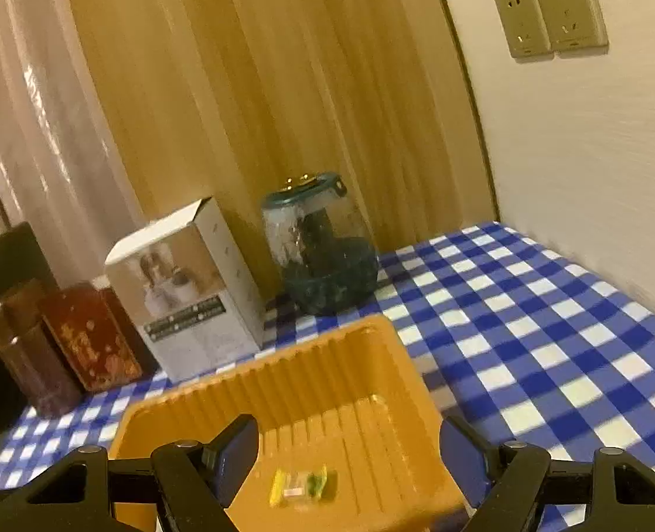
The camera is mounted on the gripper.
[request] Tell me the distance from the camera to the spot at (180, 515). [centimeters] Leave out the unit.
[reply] 6.2
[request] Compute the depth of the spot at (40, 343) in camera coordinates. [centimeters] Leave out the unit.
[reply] 52.4
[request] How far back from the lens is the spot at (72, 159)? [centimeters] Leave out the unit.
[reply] 131.7
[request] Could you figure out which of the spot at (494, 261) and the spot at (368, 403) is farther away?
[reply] spot at (494, 261)
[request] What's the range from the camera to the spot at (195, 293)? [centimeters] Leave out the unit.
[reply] 49.6
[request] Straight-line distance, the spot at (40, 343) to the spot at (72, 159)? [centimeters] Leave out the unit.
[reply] 104.7
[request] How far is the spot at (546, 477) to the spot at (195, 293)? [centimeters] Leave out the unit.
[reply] 46.7
